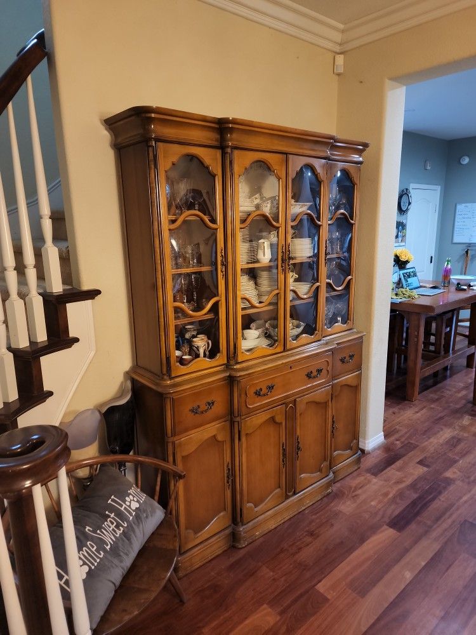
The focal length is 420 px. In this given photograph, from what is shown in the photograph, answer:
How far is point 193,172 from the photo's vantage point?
181 centimetres

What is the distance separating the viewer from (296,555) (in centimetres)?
207

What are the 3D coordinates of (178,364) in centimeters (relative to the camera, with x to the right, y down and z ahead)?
(-26, 21, 185)

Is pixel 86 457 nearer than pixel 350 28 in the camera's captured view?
Yes

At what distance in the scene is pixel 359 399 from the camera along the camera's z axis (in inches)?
107

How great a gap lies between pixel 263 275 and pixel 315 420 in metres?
0.90

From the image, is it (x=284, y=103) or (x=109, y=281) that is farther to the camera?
(x=284, y=103)

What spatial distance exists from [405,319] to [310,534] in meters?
2.73

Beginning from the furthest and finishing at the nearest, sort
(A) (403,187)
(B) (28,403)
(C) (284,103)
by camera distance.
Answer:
(A) (403,187) > (C) (284,103) > (B) (28,403)

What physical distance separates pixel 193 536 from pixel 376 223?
2.05 m

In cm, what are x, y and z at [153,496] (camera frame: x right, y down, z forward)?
(-39, 83, 197)

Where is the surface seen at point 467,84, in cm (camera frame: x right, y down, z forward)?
(208, -211, 384)

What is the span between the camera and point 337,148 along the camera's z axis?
230 centimetres

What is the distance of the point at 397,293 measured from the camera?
13.1 ft

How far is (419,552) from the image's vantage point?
6.82 ft

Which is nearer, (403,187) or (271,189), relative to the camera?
(271,189)

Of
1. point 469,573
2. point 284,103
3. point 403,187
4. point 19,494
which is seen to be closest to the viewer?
point 19,494

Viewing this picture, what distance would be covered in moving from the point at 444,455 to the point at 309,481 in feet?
3.71

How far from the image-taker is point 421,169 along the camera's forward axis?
6.27m

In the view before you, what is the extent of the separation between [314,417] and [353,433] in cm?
48

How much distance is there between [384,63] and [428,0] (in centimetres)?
35

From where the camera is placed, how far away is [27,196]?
275cm

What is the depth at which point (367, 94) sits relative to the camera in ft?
8.48
